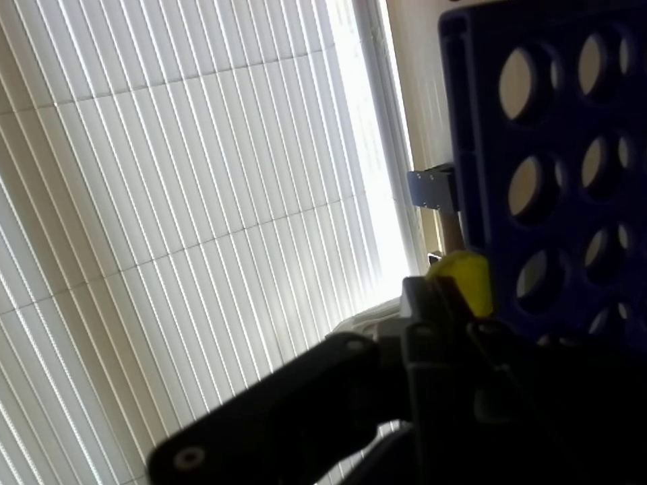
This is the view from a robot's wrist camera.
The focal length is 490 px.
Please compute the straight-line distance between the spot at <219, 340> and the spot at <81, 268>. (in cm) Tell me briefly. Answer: Somewhere around 20.5 cm.
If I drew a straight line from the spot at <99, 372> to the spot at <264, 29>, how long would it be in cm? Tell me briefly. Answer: About 49.6 cm apart.
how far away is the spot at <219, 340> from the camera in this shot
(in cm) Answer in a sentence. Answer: The spot at <219, 340> sits about 71.1 cm away.
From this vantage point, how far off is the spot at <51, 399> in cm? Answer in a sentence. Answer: It's roughly 65.4 cm from the lens.
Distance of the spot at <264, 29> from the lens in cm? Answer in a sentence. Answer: I'd estimate 63.4 cm.
